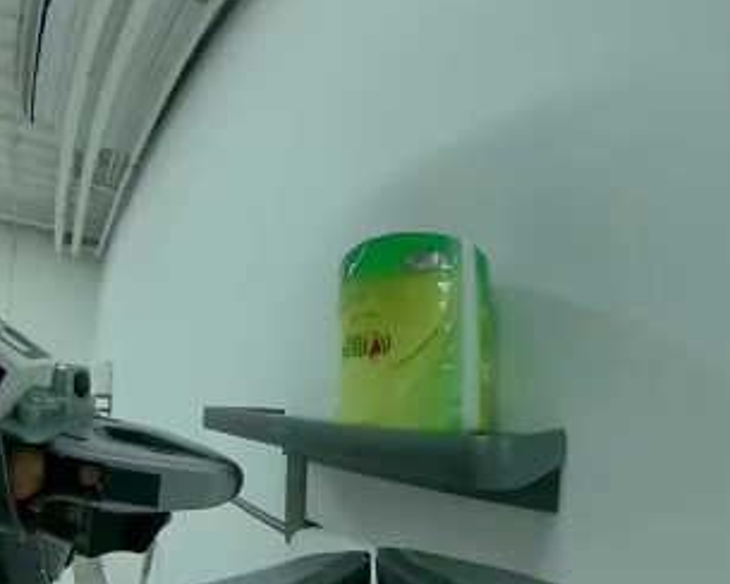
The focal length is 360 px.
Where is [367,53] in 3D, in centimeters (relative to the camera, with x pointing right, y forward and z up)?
(0.1, 43.3, 30.1)

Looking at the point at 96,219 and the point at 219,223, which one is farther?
the point at 96,219

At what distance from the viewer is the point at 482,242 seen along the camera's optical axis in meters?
0.251

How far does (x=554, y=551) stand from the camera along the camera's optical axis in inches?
6.11

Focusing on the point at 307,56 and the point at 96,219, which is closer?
the point at 307,56

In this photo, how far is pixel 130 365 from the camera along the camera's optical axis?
1.152 m

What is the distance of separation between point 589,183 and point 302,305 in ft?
0.952

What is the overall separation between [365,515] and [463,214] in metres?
0.252

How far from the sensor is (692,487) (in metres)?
0.120

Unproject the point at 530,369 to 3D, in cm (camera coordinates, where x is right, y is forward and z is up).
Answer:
(10.0, 20.2, -4.4)

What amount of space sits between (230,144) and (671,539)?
0.871 m

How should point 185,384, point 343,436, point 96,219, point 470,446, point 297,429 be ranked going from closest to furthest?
point 470,446 → point 343,436 → point 297,429 → point 185,384 → point 96,219

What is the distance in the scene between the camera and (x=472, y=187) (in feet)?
0.880

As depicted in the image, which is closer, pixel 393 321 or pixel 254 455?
pixel 393 321

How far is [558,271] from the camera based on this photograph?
0.675ft

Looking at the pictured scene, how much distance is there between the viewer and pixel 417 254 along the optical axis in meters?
0.185

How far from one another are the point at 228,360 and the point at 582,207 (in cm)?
47.6

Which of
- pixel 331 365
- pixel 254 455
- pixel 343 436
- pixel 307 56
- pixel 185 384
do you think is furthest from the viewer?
pixel 185 384

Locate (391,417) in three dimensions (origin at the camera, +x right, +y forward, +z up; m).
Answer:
(0.013, 0.165, -0.060)

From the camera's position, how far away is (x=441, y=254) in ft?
0.607

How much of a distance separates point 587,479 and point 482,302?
0.115 m

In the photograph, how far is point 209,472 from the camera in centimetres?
18.0

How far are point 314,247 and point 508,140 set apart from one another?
8.86 inches
